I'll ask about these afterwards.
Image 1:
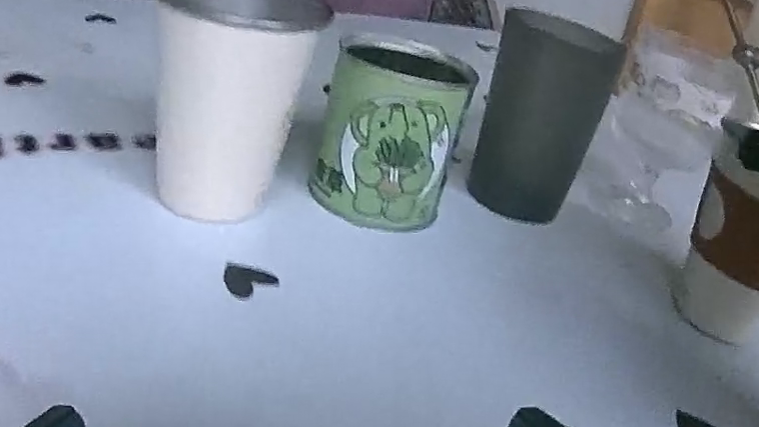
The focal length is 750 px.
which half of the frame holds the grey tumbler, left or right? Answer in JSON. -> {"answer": "right"}
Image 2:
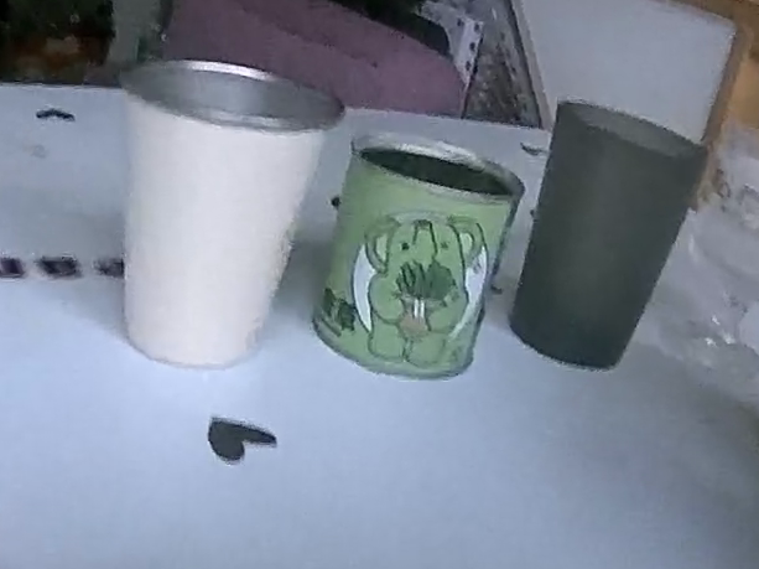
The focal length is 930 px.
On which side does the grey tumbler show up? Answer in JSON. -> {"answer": "right"}
